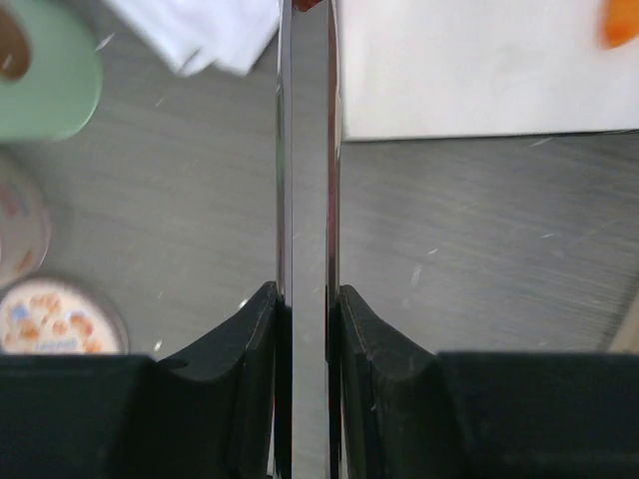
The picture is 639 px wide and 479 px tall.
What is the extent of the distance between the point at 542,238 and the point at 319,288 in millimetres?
182

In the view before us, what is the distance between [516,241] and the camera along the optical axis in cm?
30.6

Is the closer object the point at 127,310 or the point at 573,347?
the point at 573,347

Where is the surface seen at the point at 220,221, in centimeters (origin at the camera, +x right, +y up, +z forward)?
(-8.0, 2.0, 33.6)

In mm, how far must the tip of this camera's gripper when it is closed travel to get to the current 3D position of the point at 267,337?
47

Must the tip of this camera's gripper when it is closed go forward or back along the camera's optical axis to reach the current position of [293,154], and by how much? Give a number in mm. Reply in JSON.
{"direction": "forward", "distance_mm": 160}

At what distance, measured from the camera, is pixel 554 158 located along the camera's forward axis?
28.4 cm

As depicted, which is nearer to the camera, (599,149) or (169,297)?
(599,149)

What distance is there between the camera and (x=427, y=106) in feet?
0.882

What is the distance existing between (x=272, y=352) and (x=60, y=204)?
326 mm

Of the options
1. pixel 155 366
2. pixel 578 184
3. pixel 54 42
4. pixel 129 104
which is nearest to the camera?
pixel 155 366

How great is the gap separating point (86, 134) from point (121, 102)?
0.145 ft

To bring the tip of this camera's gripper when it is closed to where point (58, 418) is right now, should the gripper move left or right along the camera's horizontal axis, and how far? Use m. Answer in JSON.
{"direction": "left", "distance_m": 0.019}

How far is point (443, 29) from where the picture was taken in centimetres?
25.7

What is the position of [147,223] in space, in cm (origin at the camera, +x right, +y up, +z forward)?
(-14.8, 1.9, 34.6)

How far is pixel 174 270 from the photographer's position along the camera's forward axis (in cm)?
35.7

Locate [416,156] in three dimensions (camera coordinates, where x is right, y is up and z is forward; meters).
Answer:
(0.078, 0.067, 0.297)

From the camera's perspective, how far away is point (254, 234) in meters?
0.335

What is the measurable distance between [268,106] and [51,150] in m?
0.198

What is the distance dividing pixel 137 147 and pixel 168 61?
0.243 ft

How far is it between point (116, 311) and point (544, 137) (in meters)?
0.400

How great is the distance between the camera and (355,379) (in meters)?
0.081

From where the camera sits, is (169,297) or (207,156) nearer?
(207,156)

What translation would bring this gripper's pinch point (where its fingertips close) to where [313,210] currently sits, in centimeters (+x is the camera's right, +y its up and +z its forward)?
(0.1, 4.6, 17.2)

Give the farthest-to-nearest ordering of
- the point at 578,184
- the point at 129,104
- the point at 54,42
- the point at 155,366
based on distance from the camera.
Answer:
1. the point at 129,104
2. the point at 578,184
3. the point at 54,42
4. the point at 155,366

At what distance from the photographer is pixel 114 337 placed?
0.377m

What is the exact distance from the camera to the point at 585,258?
0.993 feet
